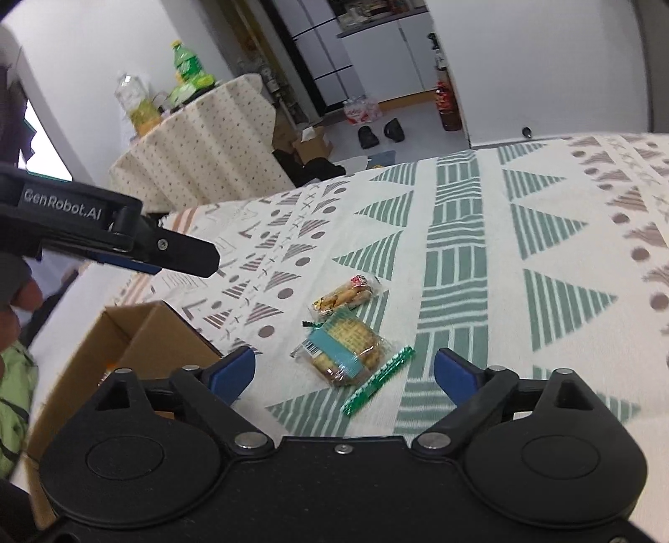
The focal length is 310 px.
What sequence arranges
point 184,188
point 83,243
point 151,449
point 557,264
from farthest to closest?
point 184,188, point 557,264, point 83,243, point 151,449

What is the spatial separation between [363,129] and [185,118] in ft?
4.519

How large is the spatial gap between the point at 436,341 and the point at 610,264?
15.2 cm

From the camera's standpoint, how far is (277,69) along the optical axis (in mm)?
2658

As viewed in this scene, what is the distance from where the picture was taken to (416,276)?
26.3cm

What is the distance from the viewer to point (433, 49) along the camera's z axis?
3.931 feet

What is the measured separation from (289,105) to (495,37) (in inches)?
95.06

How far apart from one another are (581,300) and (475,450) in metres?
0.184

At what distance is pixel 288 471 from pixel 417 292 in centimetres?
21.4

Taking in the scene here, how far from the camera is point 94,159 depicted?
1181 mm

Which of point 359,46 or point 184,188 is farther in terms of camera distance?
point 359,46

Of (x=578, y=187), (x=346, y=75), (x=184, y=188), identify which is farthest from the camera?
(x=346, y=75)

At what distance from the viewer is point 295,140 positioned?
1962 millimetres

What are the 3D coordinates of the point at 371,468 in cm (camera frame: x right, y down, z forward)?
(0.5, 3.6, 5.0)

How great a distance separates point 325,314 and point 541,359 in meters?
0.171

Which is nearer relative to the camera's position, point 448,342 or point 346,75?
point 448,342

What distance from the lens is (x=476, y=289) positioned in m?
0.223

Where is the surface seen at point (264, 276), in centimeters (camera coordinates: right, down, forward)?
(-9.4, 0.1, 36.7)

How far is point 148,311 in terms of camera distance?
0.702 feet

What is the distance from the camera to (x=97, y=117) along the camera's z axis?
1148mm

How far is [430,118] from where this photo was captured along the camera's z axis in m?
1.826

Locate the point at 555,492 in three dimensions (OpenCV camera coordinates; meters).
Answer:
(0.037, 0.038, 0.034)
